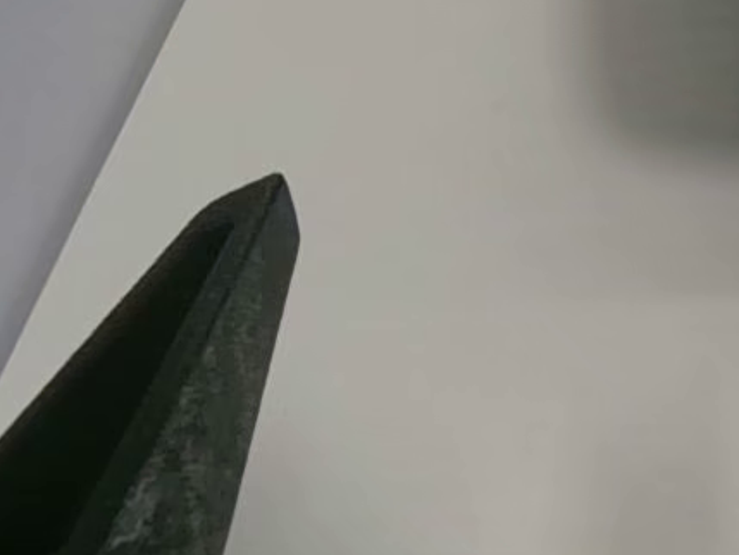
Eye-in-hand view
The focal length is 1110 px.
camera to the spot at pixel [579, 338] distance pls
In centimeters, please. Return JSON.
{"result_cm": 30.2}
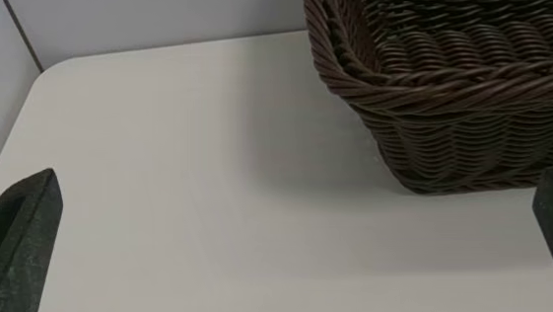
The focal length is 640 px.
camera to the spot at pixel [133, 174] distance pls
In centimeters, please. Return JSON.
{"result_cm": 38.5}
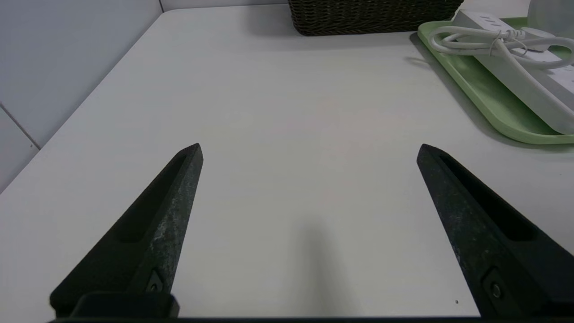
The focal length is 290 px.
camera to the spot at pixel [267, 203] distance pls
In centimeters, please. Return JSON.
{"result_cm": 22.2}
